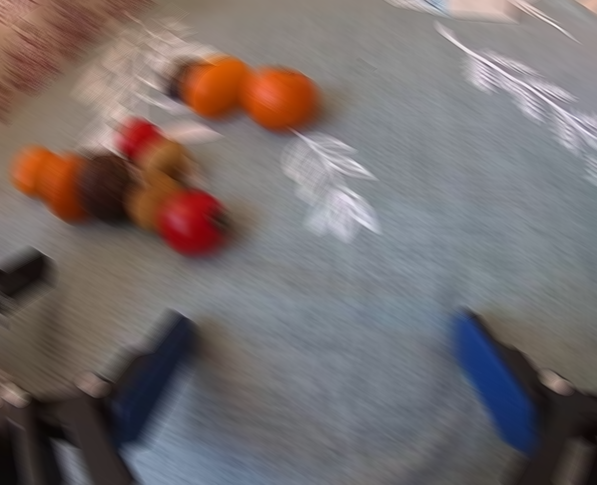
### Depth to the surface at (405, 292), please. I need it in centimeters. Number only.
11.5

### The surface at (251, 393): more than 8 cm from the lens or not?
yes

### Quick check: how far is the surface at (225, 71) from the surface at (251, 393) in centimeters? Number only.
17.2

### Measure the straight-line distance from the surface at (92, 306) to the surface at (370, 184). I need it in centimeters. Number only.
14.6

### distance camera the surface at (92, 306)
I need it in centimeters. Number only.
12.9

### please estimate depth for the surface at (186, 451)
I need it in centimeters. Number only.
9.3

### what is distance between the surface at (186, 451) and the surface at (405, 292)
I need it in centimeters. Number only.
10.2

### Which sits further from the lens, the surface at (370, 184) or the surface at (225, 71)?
surface at (225, 71)

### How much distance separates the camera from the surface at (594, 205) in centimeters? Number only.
11.7

